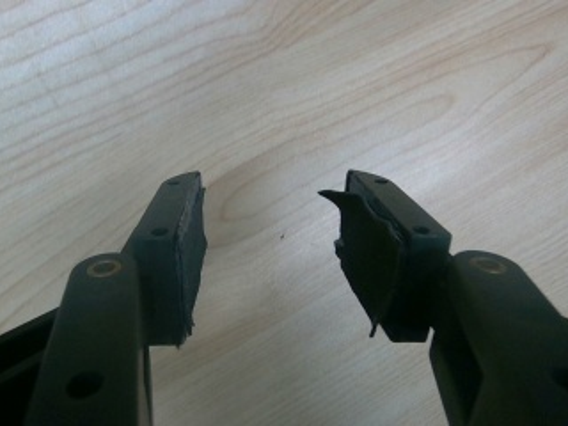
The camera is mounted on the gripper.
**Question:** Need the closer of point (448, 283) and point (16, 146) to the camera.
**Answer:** point (448, 283)

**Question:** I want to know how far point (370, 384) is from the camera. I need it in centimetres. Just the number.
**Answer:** 15.9

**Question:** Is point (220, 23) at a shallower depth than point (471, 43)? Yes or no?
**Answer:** yes

